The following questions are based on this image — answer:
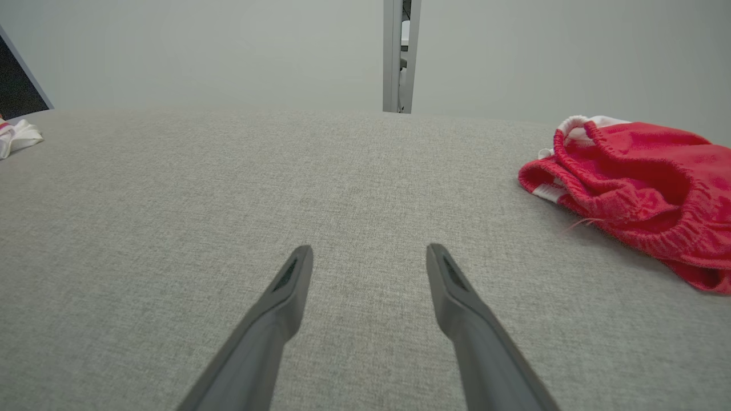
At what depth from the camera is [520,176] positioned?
7.90 inches

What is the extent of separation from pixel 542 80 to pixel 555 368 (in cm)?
49.7

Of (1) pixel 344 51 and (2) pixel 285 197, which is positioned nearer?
(2) pixel 285 197

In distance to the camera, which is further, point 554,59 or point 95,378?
point 554,59

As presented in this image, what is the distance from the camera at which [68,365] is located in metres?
0.114

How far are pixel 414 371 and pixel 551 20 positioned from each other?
53.1 cm

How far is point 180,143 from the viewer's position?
260mm

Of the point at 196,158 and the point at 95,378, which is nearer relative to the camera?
the point at 95,378

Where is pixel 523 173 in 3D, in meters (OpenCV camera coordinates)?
(0.112, -0.021, 0.197)

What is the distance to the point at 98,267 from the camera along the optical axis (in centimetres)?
15.2

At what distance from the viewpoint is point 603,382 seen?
0.108 meters

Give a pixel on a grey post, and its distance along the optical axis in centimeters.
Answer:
(392,61), 48.4 centimeters

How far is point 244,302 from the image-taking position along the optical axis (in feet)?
0.446

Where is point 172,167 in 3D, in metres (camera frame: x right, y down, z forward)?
(-0.158, -0.030, 0.228)

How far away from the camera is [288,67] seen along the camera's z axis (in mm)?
518

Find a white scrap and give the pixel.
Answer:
(17, 137)

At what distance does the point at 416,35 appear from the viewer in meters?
0.458

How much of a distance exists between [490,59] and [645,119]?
0.299m

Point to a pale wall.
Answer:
[200, 51]

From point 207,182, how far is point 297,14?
396 millimetres
